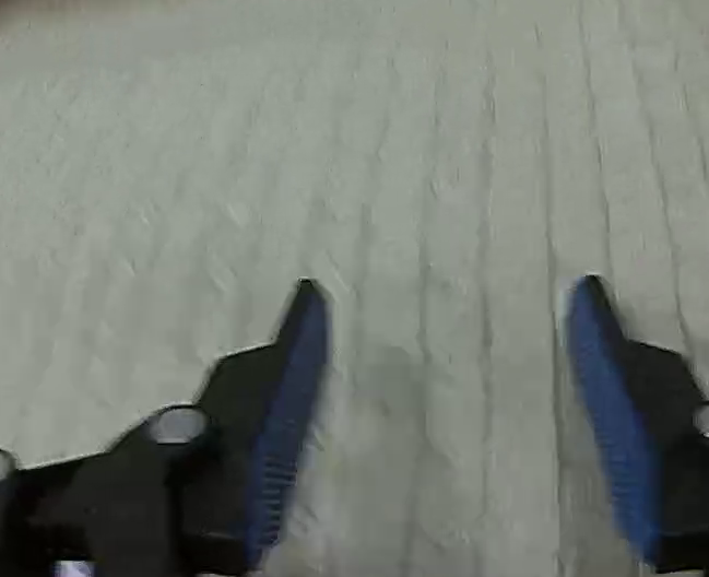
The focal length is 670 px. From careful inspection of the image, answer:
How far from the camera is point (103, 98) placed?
216mm

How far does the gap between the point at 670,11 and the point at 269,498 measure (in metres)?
0.171

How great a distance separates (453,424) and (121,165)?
0.127m

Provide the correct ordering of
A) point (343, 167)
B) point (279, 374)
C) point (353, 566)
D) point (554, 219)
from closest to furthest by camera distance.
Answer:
point (279, 374), point (353, 566), point (554, 219), point (343, 167)

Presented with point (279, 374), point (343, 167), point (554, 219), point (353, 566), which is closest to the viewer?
point (279, 374)

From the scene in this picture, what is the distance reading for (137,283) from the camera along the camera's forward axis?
0.174 m

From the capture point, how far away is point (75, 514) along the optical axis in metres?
0.076

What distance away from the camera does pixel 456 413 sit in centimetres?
13.8

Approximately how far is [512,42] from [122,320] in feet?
0.437

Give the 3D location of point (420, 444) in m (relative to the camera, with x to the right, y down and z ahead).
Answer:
(0.013, 0.033, 0.137)

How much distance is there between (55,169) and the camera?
205 millimetres

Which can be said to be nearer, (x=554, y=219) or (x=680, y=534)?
(x=680, y=534)

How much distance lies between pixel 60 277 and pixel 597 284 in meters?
0.144

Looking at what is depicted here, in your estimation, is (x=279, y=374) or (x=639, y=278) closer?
(x=279, y=374)

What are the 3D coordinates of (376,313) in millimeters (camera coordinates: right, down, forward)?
(5, 6, 153)

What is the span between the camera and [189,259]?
0.568 feet

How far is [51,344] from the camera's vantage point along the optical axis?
0.562 feet

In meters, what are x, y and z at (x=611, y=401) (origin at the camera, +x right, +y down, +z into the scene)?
(0.037, 0.018, 0.095)

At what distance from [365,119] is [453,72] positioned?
0.094 ft

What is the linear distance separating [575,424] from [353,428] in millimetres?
46

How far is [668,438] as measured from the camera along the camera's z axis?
0.258 feet

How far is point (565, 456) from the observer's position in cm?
12.7
